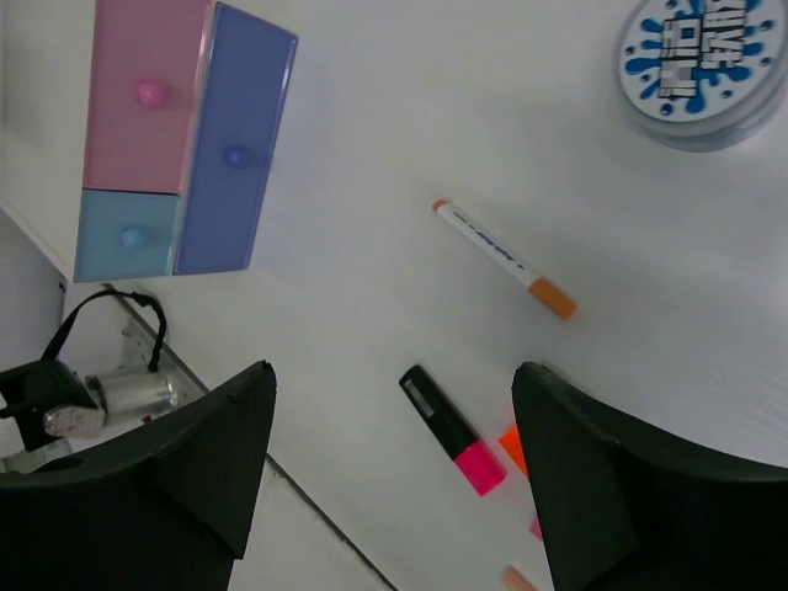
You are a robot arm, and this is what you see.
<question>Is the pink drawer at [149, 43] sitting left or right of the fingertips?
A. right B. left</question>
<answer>B.</answer>
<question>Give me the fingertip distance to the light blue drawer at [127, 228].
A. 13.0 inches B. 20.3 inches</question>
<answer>A.</answer>
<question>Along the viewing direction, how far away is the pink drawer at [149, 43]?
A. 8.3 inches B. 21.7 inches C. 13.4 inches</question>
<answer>C.</answer>
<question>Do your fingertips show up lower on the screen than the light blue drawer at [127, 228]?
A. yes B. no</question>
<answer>A.</answer>
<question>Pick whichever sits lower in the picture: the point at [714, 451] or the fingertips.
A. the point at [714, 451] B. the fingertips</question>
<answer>A.</answer>
